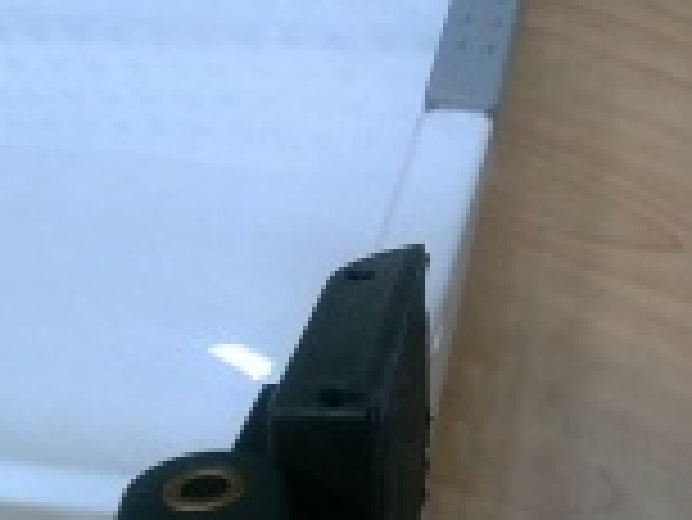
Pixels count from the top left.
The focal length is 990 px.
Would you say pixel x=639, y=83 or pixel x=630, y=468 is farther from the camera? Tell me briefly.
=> Pixel x=639, y=83 is further away.
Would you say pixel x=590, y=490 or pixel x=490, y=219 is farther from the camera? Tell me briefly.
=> Pixel x=490, y=219 is further away.
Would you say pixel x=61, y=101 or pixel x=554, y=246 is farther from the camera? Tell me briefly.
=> Pixel x=61, y=101 is further away.
